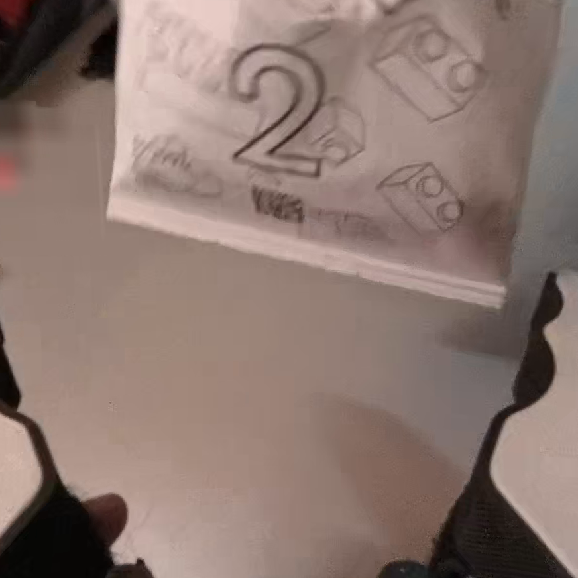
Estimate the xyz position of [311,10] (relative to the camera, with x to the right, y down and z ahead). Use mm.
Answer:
(3, -44, 84)

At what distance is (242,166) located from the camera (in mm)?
100

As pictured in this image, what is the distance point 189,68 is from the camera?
9.4 cm

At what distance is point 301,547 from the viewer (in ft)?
0.508

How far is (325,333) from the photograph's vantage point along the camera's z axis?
0.632 ft

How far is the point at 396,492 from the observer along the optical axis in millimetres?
154

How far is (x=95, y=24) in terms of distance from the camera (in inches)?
16.89

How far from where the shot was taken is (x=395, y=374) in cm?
17.4

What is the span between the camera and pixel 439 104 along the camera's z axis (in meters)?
0.091

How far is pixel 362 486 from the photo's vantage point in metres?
0.159
